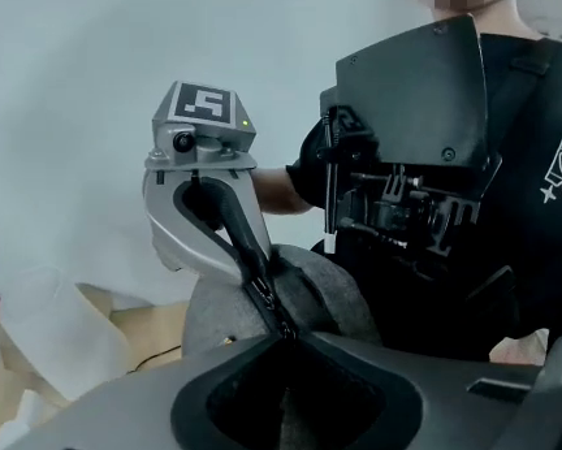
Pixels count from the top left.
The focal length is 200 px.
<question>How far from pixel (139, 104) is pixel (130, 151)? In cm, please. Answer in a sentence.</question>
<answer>It comes to 10.6 centimetres.</answer>
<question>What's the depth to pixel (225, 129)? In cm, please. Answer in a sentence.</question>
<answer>Pixel (225, 129) sits about 16.4 centimetres away.</answer>
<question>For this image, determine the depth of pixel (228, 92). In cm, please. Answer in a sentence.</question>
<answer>I'd say 17.7 centimetres.</answer>
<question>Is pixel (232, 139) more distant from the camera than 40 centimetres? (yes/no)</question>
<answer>no</answer>
